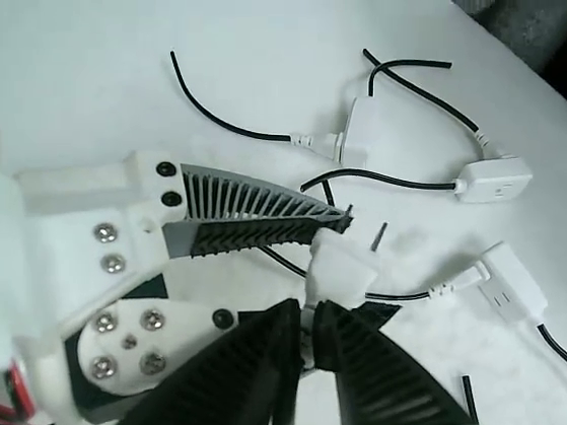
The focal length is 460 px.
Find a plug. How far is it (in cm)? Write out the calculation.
Position in the image: (495, 180)
Edge pixels: (457, 185), (531, 175)
Size in pixels = √((531 − 457)² + (185 − 175)²) = 75 px
Real size ≈ 5.2 cm
Depth = focal length × real size / size in pixels = 460 × 5.2 / 75 = 31.9 cm
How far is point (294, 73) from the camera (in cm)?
37.2
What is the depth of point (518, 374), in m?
0.288
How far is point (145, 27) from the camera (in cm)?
36.6
